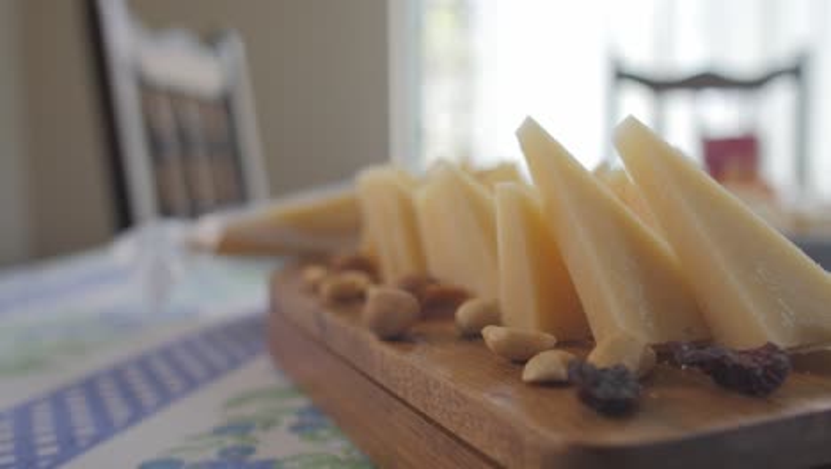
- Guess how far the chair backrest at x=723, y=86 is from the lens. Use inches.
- 102.6 in from the camera.
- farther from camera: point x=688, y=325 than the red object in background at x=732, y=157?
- no
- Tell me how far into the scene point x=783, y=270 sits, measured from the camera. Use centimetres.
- Depth: 100.2 cm.
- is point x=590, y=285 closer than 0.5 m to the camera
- no
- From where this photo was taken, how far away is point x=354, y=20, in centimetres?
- It's about 347.8 cm away.
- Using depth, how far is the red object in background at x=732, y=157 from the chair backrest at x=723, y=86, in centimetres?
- The distance is about 21.8 cm.
